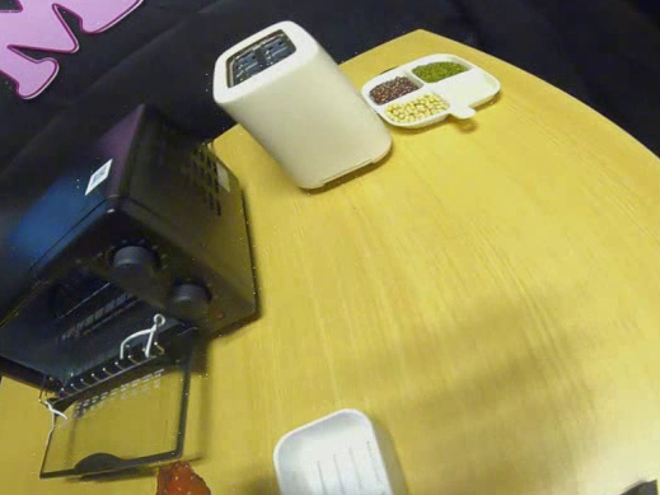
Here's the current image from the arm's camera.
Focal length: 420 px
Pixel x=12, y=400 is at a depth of 0.56 m.
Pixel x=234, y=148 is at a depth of 0.65 m.
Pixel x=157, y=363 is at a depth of 0.36 m.
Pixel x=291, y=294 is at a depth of 0.39 m.
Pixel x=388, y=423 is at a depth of 0.26 m.
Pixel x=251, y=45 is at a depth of 0.44 m.
